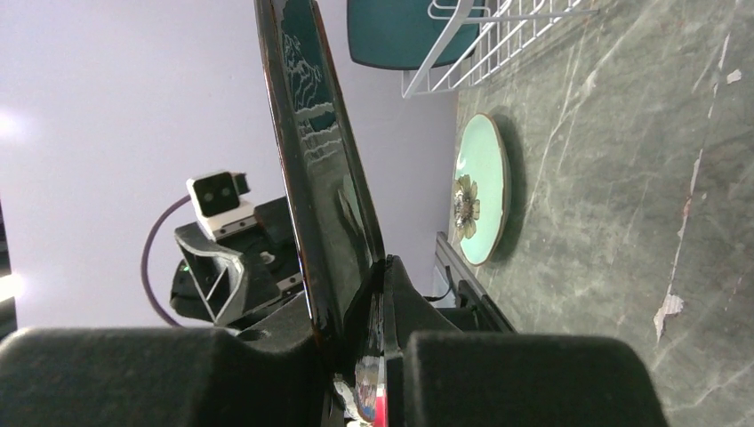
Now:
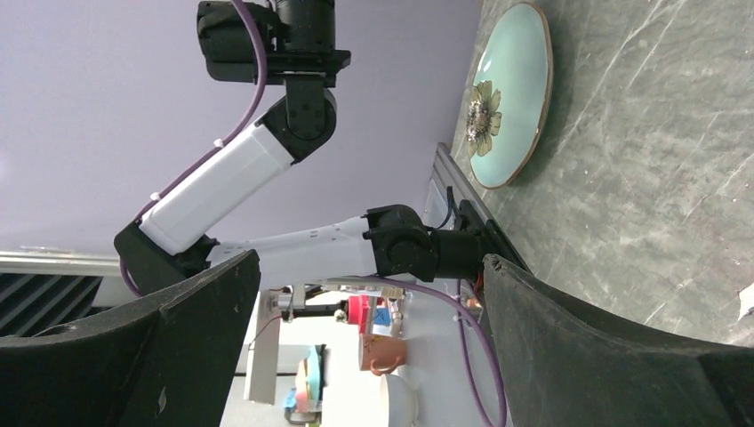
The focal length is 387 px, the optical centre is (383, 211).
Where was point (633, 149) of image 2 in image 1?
[570, 217]
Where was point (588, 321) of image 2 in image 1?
on the gripper
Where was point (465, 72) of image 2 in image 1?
[451, 169]
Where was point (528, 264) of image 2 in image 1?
[517, 330]
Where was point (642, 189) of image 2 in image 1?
[580, 247]
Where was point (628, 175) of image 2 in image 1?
[570, 238]
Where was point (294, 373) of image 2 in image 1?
out of view
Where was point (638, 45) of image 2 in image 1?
[558, 139]
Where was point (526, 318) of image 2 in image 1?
on the gripper
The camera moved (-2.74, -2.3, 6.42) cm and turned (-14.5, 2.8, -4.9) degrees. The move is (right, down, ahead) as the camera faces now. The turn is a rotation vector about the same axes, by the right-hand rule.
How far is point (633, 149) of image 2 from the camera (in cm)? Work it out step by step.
Match in image 1: (570, 217)
Lens distortion: small
Corrected for the turn = (570, 217) rotated by (14.5, -2.8, 4.9) degrees = (554, 134)
Parallax in x = 554 − 633 = -79 px
Pixels from centre = 554 − 383 = 171 px
Depth = (focal length × move right − pixels from centre × move ahead) ÷ parallax = (387 × (-2.74) − 171 × 6.42) ÷ (-79) = (-1060.38 − 1097.82) ÷ (-79) = -2158.2 ÷ (-79) = 27.3 cm
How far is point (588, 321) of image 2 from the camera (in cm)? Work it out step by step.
Match in image 1: it moves with the camera, so can't triangulate
Depth ≈ 8.2 cm
